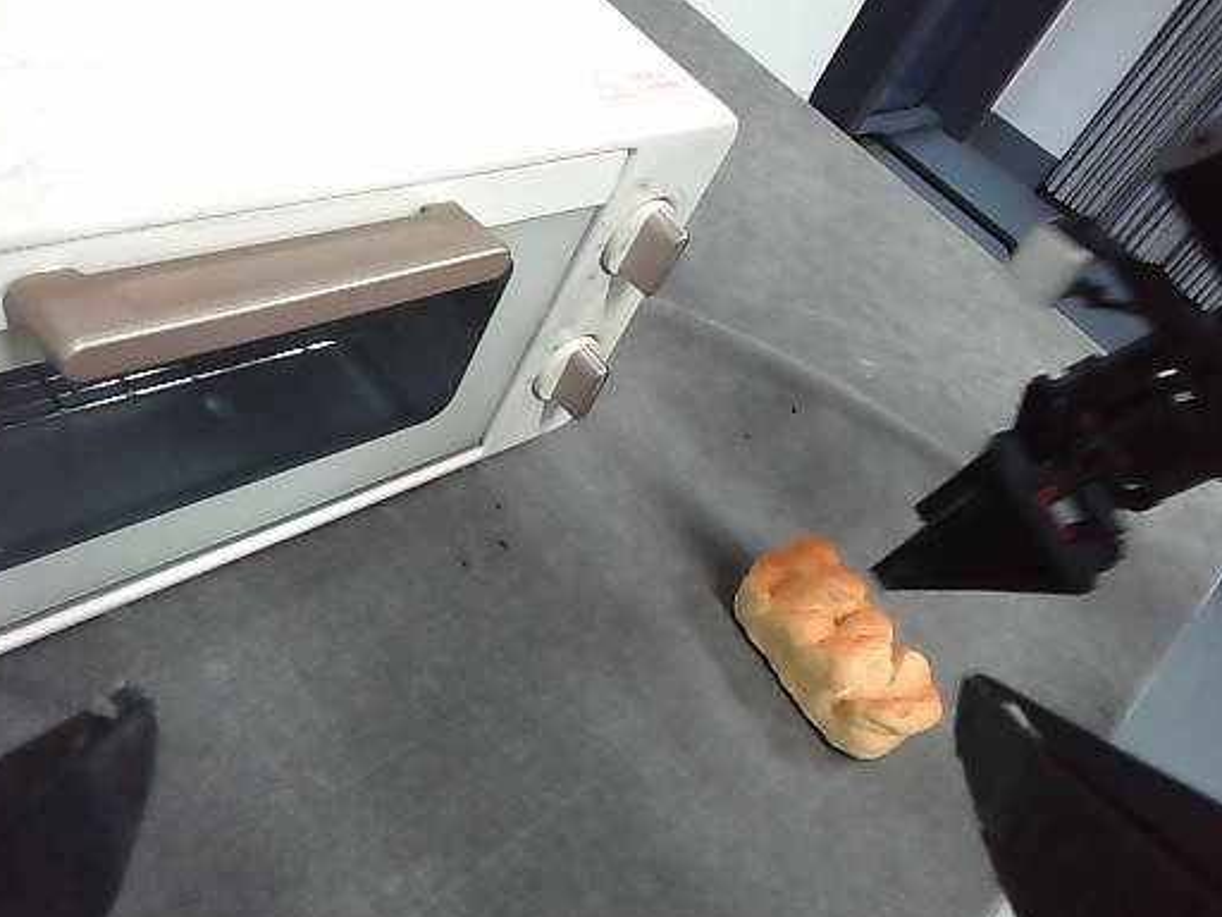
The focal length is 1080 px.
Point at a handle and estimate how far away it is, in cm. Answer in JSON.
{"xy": [99, 325], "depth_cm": 24.0}
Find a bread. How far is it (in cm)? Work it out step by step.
Position in the image: (862, 688)
Endpoints: (760, 557), (905, 737)
Apparent span = √((905 - 760)² + (737 - 557)²) = 231 px
Physical span ≈ 10.3 cm
Depth = focal length × physical span / apparent span = 1080 × 10.3 / 231 = 48.2 cm
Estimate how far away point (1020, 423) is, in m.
0.429
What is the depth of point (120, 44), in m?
0.290
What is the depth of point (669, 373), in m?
0.644
